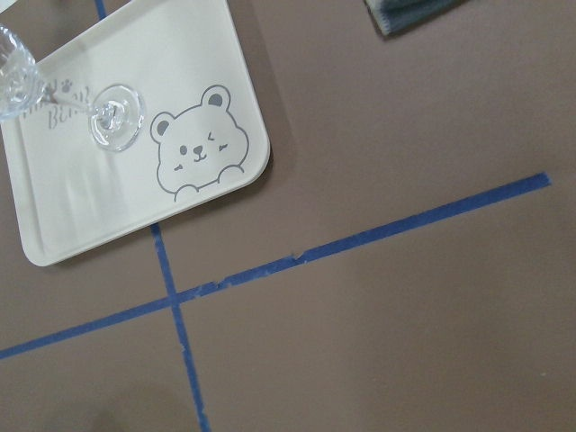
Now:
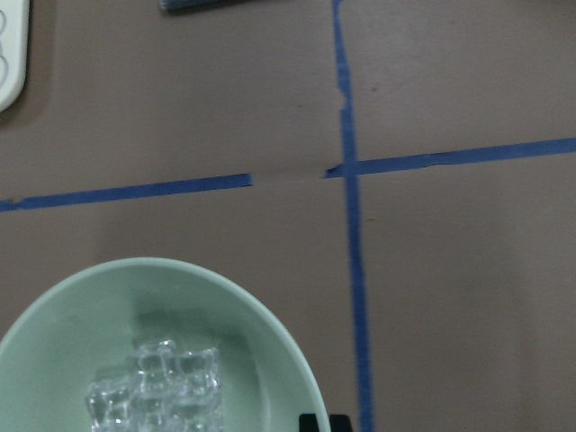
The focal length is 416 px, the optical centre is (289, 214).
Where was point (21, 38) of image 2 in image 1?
[252, 104]
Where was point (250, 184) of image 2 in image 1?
[549, 183]
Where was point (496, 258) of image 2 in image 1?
out of view
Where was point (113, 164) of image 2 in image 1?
[384, 198]
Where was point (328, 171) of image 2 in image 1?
out of view
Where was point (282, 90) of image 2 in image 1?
[552, 73]
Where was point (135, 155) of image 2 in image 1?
[405, 183]
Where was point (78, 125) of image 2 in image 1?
[335, 170]
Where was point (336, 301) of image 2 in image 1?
out of view
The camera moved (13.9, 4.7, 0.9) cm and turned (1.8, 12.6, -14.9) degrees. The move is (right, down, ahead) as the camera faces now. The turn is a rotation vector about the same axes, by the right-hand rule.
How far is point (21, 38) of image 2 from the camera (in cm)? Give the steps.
Same point in image 1: (252, 104)
Lens distortion: small
With the camera's turn undone = (252, 104) rotated by (-1.8, -12.6, 14.9) degrees = (188, 96)
Parallax in x = 188 - 21 = 167 px
Pixels from centre = 188 - 289 = -101 px
Depth = (focal length · move right - pixels from centre · move ahead) / parallax = (416 · 13.9 - (-101) · 0.9) / 167 = (5782.4 - (-90.9)) / 167 = 5873.3 / 167 = 35.2 cm
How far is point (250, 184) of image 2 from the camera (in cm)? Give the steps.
Same point in image 1: (549, 183)
Lens distortion: small
With the camera's turn undone = (549, 183) rotated by (-1.8, -12.6, 14.9) degrees = (434, 248)
Parallax in x = 434 - 250 = 184 px
Pixels from centre = 434 - 289 = 145 px
Depth = (focal length · move right - pixels from centre · move ahead) / parallax = (416 · 13.9 - 145 · 0.9) / 184 = (5782.4 - 130.5) / 184 = 5651.9 / 184 = 30.7 cm
